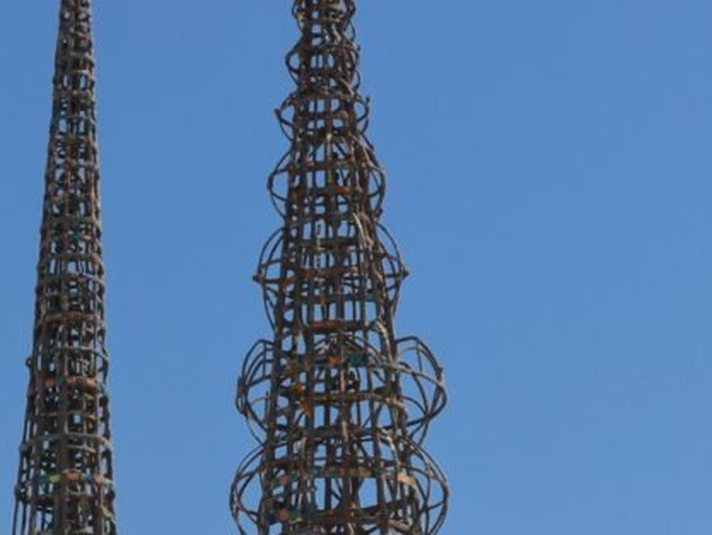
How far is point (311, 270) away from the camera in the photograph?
1832 inches

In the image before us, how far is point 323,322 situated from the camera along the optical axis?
46207 millimetres

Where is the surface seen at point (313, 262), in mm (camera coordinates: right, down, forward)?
(-762, -91, 47040)

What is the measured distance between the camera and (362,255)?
153 feet

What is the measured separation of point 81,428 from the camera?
51.1 meters

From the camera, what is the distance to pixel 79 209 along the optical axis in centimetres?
5255

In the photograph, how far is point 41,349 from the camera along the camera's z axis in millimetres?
51586

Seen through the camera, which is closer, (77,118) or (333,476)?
(333,476)

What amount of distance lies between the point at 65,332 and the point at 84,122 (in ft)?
14.8

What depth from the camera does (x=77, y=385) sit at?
168ft

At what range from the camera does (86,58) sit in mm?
53608

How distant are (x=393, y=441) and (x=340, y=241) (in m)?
3.92

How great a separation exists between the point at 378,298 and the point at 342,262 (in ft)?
3.09

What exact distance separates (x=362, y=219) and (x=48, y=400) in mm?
8190

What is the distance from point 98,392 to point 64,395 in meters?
0.77

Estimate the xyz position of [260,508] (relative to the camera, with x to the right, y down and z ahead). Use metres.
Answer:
(-1.64, 4.13, 45.14)

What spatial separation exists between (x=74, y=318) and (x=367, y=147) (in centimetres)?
753

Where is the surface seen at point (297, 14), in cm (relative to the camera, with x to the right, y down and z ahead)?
(-108, -468, 4891)

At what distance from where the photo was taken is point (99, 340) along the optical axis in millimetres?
51717
